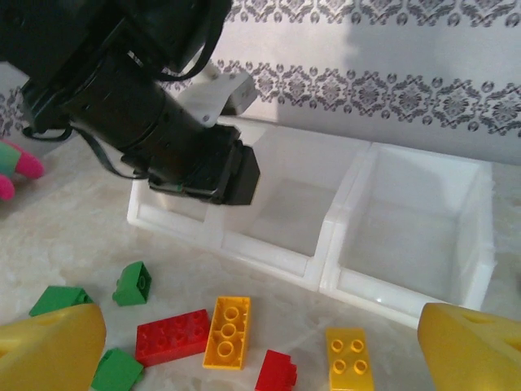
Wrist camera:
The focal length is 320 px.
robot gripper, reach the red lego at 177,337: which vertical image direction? down
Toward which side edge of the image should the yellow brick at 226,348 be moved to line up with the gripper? right
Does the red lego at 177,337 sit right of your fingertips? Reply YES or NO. NO
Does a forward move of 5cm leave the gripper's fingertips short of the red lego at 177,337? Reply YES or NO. YES
